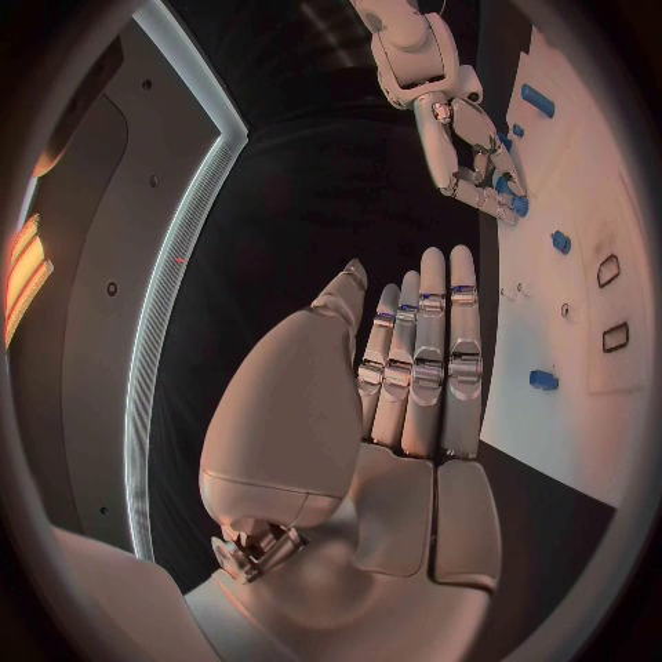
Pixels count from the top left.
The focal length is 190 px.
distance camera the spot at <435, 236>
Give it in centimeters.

61.3 cm

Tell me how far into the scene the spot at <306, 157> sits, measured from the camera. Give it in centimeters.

95.7 cm

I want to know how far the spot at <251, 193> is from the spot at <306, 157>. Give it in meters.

0.412 m

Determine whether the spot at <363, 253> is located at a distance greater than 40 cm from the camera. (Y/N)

Y

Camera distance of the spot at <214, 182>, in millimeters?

1238 mm

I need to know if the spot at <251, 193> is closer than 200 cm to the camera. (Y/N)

Y

